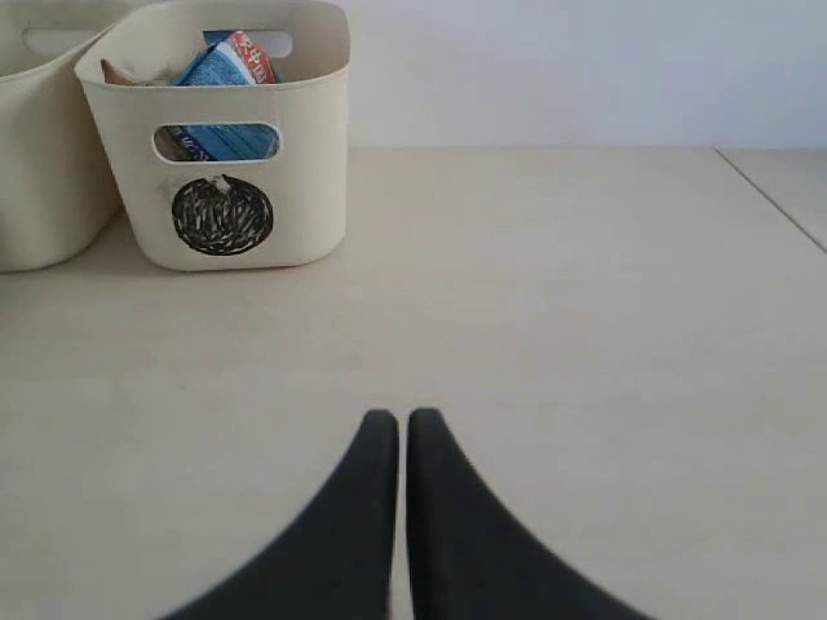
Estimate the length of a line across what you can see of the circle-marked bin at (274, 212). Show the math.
Physical size ≈ 15.7 cm
Edges: (101, 135), (346, 135)
Size in the image = 346 - 101 = 245 px
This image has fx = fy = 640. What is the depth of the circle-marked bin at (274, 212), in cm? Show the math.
Depth = focal length × physical size / size in the image = 640 × 15.7 / 245 = 41.0 cm
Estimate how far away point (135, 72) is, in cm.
50.8
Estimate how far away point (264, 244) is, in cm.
45.8
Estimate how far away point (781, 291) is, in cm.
46.3
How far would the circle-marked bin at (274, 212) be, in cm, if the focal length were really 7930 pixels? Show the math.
Depth = focal length × physical size / size in the image = 7930 × 15.7 / 245 = 508.2 cm
